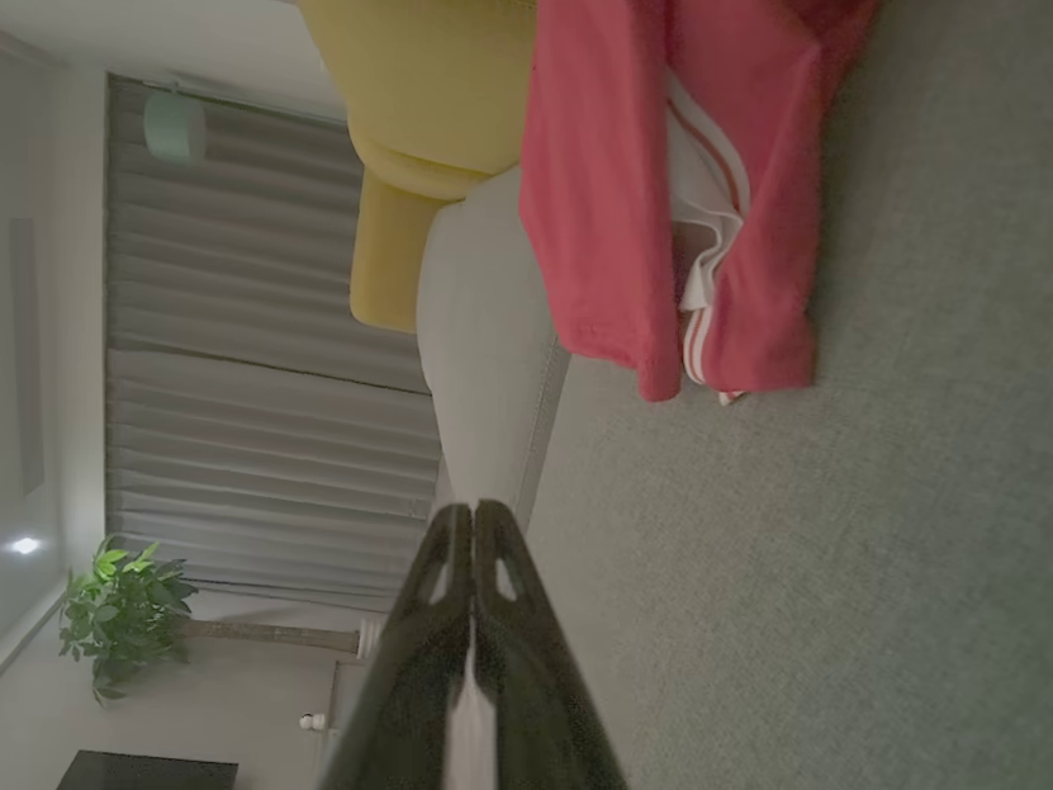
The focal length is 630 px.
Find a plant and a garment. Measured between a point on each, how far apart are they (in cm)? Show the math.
Plant: at (126, 608), depth ≈ 341.2 cm
Garment: at (750, 27), depth ≈ 16.9 cm
Difference across the image ≈ 213.4 cm
Depth difference = 341.2 - 16.9 = 324.3 cm
Straight-line distance = sqrt(difference across the image^2 + depth difference^2) = sqrt(213.4^2 + 324.3^2) = 388.2 cm
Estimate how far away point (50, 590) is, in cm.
396.3
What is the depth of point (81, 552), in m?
4.01
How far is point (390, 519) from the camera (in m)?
4.31
